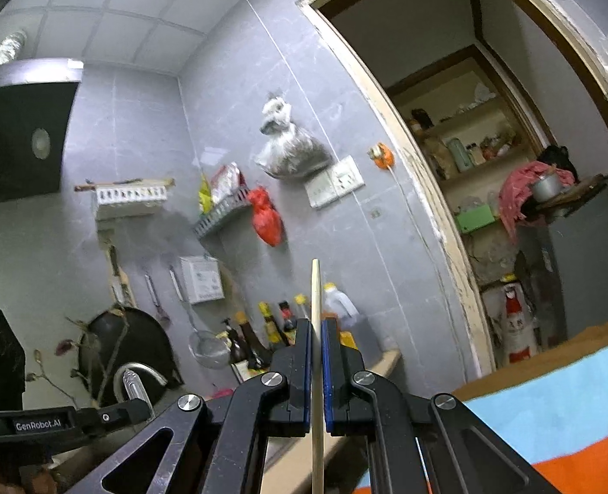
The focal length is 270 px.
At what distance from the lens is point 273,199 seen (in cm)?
86.4

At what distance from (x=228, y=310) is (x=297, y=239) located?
37.1 centimetres

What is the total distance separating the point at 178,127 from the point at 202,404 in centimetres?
130.9

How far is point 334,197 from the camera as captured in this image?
28.76 inches

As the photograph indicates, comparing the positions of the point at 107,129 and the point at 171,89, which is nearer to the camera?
the point at 107,129

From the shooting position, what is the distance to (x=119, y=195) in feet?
2.134

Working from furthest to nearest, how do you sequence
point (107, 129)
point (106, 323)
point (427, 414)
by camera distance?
point (107, 129) → point (106, 323) → point (427, 414)

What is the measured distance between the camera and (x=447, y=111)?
5.219ft

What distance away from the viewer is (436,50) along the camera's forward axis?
4.636 feet

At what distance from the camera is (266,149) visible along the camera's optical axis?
2.439 feet

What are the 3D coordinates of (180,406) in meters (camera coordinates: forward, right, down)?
(0.059, -0.035, 0.045)

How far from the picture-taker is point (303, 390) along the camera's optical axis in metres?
0.073

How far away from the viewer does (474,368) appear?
56.0 cm

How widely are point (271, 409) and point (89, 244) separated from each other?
0.863m

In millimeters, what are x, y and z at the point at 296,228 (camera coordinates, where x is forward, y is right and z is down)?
(829, -25, -57)

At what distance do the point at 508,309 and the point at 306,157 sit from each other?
1403 millimetres

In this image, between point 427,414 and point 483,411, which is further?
point 483,411

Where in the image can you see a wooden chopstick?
(316, 296)
